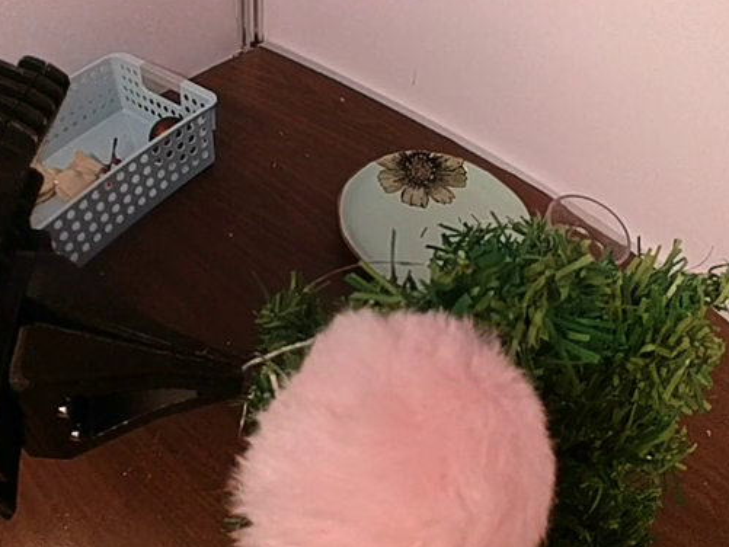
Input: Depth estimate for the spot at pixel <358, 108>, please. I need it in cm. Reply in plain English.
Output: Looking through the camera, the spot at pixel <358, 108> is about 62.3 cm away.
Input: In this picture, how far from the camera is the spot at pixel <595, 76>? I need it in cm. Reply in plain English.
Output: The scene depth at the spot at pixel <595, 76> is 46.0 cm.
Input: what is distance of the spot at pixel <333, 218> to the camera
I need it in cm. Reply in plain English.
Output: The distance between the lens and the spot at pixel <333, 218> is 49.9 cm.
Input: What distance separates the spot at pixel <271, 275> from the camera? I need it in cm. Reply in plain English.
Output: The distance from the camera to the spot at pixel <271, 275> is 44.8 cm.
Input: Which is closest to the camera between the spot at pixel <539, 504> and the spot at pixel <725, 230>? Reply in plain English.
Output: Between the spot at pixel <539, 504> and the spot at pixel <725, 230>, the one more in the foreground is the spot at pixel <539, 504>.
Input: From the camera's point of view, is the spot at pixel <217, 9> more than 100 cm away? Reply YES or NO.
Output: NO
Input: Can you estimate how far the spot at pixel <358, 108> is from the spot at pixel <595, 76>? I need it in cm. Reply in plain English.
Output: Taking depth into account, the spot at pixel <595, 76> and the spot at pixel <358, 108> are 30.1 cm apart.
